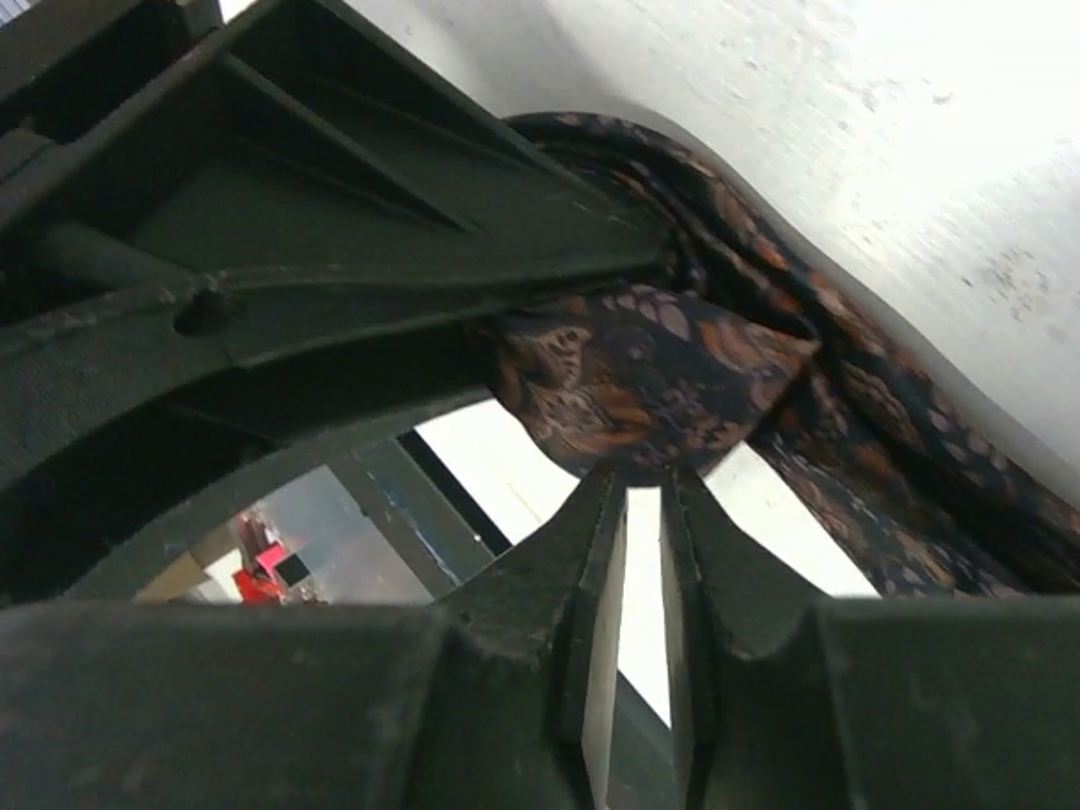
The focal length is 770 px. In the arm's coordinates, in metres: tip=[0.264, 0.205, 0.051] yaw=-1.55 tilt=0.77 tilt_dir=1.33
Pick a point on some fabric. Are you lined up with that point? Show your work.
Fabric: pixel (716, 357)
Going straight down, the gripper lands at: (645, 474)
Error right in the image: about 0.004 m
Error up in the image: about 0.023 m
Image right, in the arm's axes = (cos(yaw), sin(yaw)) = (cos(-1.55), sin(-1.55)) = (0.021, -1.000)
Image up, in the arm's axes = (-sin(yaw), cos(yaw)) = (1.000, 0.021)
Move = error right * image right + error up * image up = 0.004 * (0.021, -1.000) + 0.023 * (1.000, 0.021) = (0.023, -0.004) m
Goal = tip + move = (0.264, 0.205) + (0.023, -0.004) = (0.287, 0.201) m
Distance to move = sqrt(0.023^2 + (-0.004)^2) = 0.023 m
Lined up (within 0.02 m)? 0.023 >= 0.02, so no
